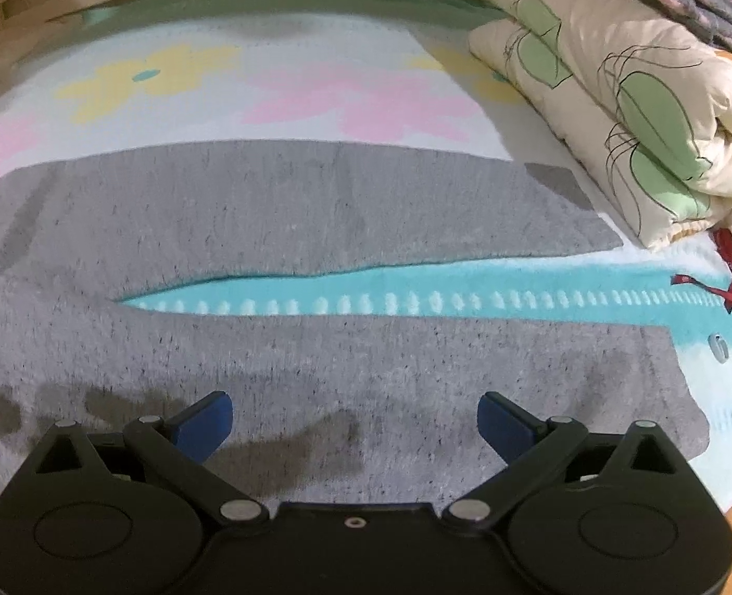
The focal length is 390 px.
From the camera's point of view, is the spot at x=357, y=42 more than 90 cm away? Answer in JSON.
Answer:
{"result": false}
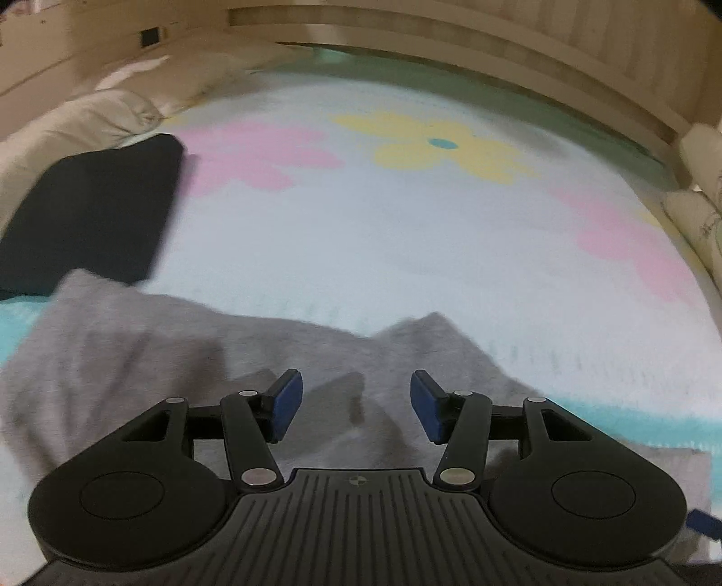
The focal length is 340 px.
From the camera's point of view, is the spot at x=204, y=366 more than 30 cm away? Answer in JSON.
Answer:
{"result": false}
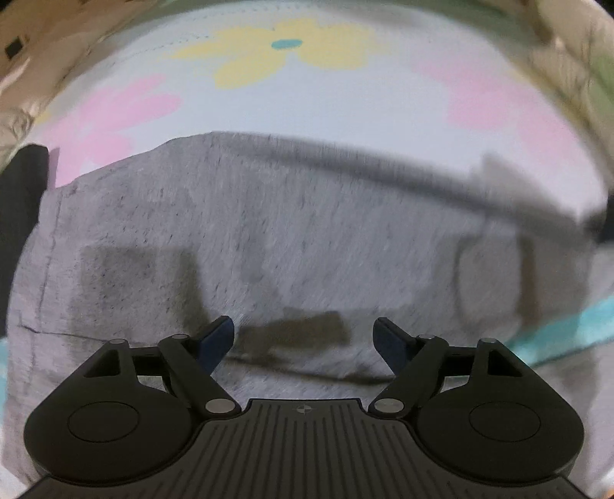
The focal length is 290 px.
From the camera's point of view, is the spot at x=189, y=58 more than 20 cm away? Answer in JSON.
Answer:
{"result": true}
